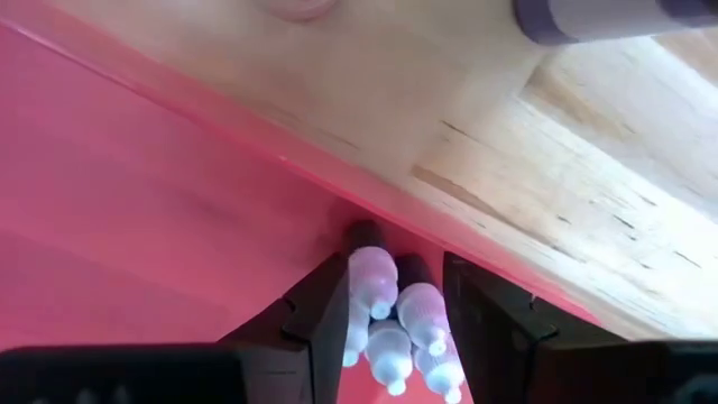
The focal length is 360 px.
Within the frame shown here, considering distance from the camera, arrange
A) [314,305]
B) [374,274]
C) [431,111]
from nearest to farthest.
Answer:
[314,305], [374,274], [431,111]

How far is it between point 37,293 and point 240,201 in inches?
3.57

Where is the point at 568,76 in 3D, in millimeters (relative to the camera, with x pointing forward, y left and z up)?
(139, -79, 49)

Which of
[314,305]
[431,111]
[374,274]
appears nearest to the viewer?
[314,305]

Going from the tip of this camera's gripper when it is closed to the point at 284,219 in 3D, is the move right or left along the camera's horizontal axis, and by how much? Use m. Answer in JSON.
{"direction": "left", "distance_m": 0.042}

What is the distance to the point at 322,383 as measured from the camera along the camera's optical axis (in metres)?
0.069

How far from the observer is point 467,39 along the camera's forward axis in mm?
130

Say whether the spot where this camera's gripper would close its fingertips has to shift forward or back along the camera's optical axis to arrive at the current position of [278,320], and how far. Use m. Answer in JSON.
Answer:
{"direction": "back", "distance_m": 0.044}

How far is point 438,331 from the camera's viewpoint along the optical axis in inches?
4.64

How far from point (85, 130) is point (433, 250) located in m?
0.138

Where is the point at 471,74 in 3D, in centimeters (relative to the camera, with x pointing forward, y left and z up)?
(13.5, -4.0, 4.8)

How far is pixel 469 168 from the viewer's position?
0.147 m

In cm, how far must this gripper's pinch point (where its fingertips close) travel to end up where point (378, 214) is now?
4.2

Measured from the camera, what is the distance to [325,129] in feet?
0.443

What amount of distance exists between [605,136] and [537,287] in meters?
0.071

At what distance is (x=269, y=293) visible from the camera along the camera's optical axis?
0.156m

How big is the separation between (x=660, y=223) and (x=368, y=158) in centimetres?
14.1

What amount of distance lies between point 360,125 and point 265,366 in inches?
4.22

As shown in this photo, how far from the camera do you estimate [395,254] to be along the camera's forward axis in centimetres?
15.6

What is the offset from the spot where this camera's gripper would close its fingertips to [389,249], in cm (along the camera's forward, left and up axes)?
(4.5, 0.0, -0.1)

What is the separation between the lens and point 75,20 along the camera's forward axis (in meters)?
0.114

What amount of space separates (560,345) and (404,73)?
0.341ft

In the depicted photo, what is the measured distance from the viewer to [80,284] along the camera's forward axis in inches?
5.70

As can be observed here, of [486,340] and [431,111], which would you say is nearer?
[486,340]

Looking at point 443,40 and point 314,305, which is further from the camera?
point 443,40

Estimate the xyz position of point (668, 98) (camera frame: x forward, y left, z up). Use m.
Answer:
(0.147, -0.124, 0.043)

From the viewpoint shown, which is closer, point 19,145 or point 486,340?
point 486,340
